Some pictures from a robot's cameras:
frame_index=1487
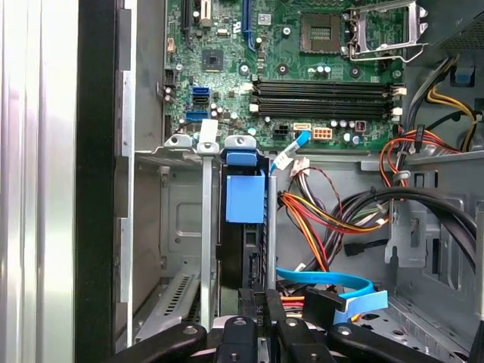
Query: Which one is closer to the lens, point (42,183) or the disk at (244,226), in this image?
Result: The disk at (244,226)
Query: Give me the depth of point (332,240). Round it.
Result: 26 centimeters
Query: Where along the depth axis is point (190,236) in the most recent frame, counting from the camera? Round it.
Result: 33 centimeters
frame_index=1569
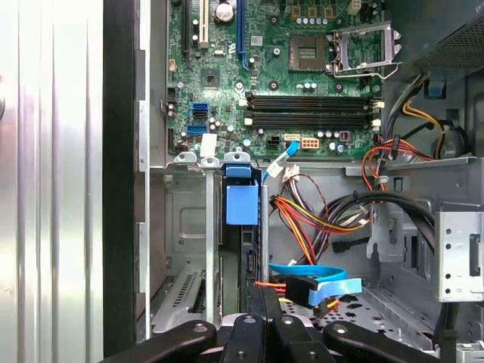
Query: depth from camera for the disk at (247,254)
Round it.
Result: 21 centimeters
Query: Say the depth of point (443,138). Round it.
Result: 31 centimeters
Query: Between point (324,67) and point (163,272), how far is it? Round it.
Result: 30 centimeters
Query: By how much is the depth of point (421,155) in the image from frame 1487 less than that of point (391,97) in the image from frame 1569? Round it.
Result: 8 centimeters
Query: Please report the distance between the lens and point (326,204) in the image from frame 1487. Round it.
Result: 32 centimeters
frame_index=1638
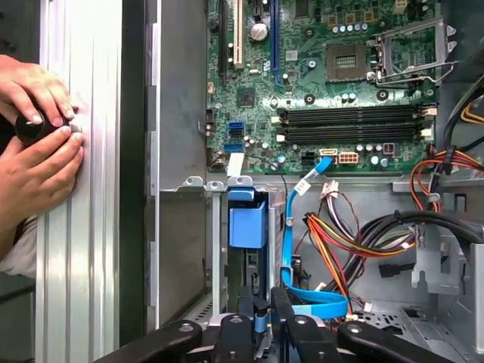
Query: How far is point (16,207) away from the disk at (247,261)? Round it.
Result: 36 centimeters
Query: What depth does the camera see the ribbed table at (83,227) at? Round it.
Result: 42 centimeters
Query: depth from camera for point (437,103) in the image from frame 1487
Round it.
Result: 28 centimeters
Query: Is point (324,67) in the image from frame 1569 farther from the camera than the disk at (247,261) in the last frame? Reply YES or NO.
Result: YES
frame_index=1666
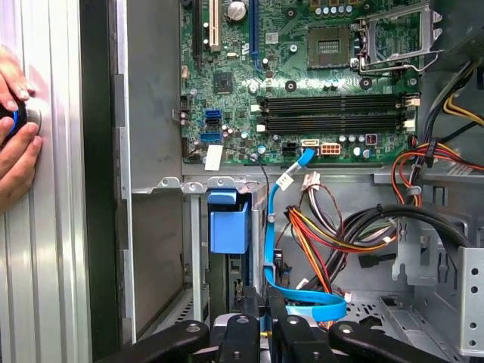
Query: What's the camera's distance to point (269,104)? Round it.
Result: 32 centimeters
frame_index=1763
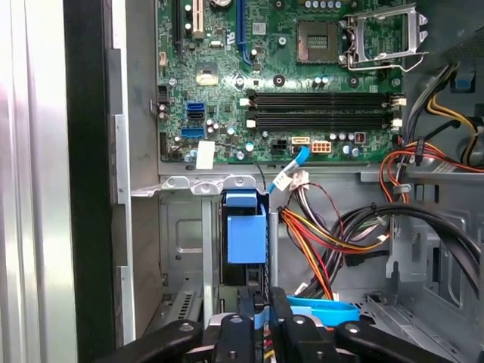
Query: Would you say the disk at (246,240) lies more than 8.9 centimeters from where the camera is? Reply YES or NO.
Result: YES
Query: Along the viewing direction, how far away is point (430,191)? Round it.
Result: 30 centimeters
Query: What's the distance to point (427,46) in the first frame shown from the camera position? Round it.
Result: 29 centimeters
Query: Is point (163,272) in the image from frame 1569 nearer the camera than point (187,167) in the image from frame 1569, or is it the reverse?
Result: Point (187,167) in the image from frame 1569
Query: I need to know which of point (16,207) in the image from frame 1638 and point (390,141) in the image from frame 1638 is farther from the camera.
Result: Point (16,207) in the image from frame 1638
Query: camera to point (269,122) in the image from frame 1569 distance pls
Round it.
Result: 34 centimeters
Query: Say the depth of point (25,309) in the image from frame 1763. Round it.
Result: 32 centimeters
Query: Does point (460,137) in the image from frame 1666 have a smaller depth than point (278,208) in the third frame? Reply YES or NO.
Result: NO
